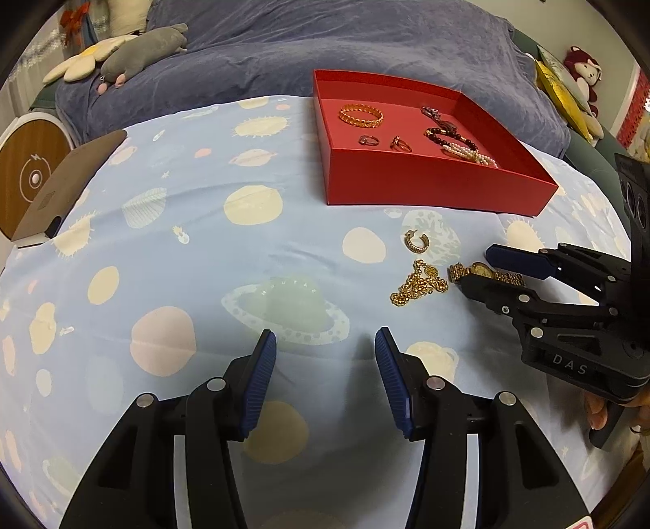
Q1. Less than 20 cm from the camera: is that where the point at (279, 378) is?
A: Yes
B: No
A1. A

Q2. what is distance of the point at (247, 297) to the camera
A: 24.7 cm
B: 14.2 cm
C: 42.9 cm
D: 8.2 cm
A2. B

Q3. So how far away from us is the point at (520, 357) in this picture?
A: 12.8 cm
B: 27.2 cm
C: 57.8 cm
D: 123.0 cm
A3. A

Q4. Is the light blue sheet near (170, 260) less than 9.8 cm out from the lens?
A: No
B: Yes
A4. A

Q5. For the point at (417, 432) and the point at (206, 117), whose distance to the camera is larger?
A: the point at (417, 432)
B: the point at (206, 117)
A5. B

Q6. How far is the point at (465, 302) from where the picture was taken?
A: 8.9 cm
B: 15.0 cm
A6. B

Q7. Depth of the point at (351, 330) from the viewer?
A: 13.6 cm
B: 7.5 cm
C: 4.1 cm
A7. A

